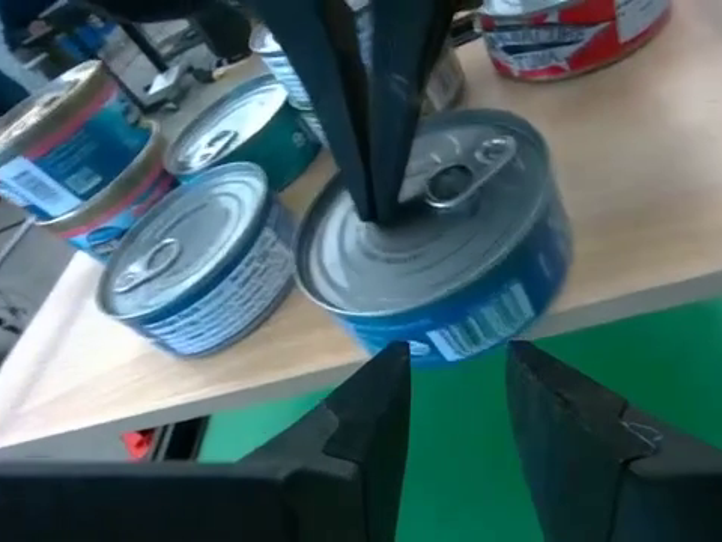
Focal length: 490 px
- Hey, if I want the gripper to line up with the can at <57, 148>, should it head down or up in the picture?
= up
- Hey, is the can at <57, 148> off to the left of your fingertips?
= yes
- To be at the can at <57, 148>, must the blue-labelled tuna tin at <442, 280> go farther from the camera or closer to it?
= farther
- quick one: does the blue-labelled tuna tin at <442, 280> move right or left to get to the can at <57, 148>?
= left
- Within the camera frame, is the can at <57, 148> situated up or down from the blue-labelled tuna tin at <442, 280>?
= up
